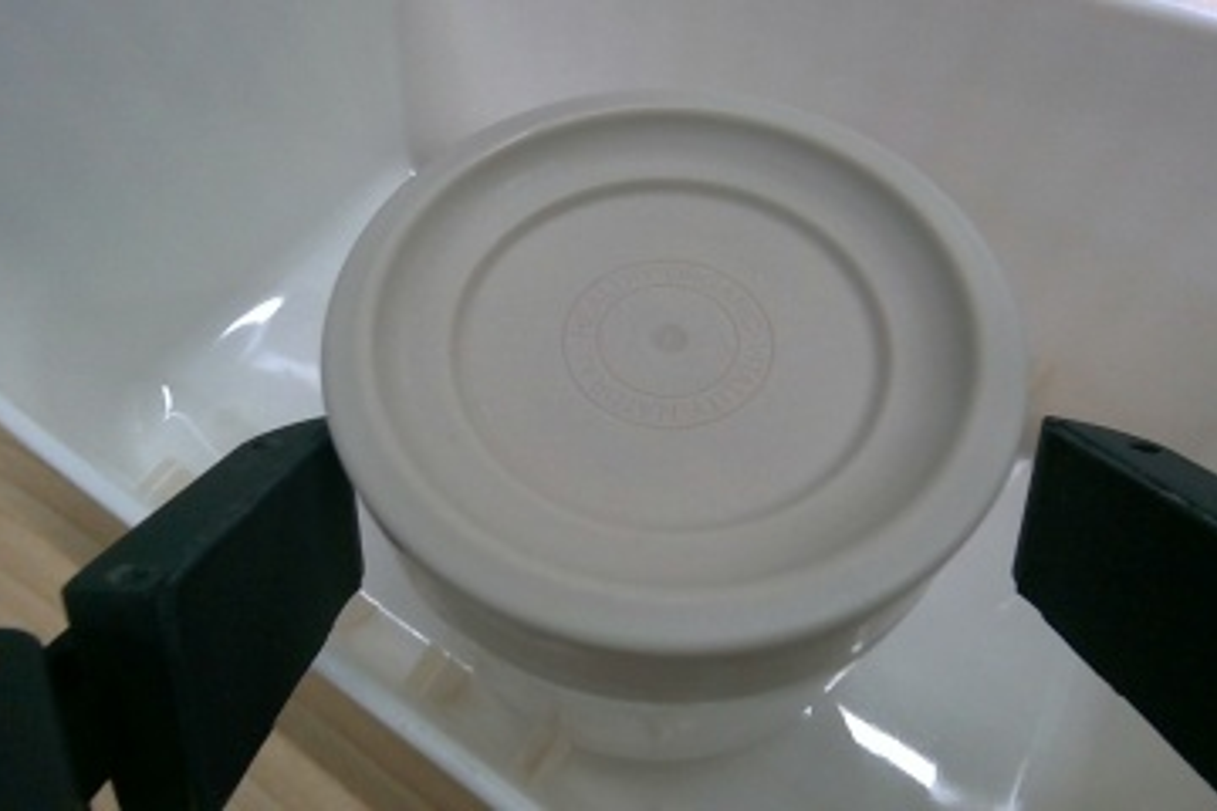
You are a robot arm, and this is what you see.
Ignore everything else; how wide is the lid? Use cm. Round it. 8
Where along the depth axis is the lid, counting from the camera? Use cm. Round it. 9
